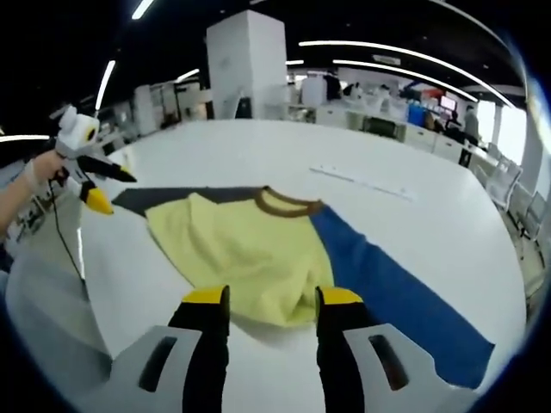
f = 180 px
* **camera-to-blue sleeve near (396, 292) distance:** 177 millimeters
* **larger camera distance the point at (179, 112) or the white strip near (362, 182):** the point at (179, 112)
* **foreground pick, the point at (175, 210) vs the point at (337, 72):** the point at (175, 210)
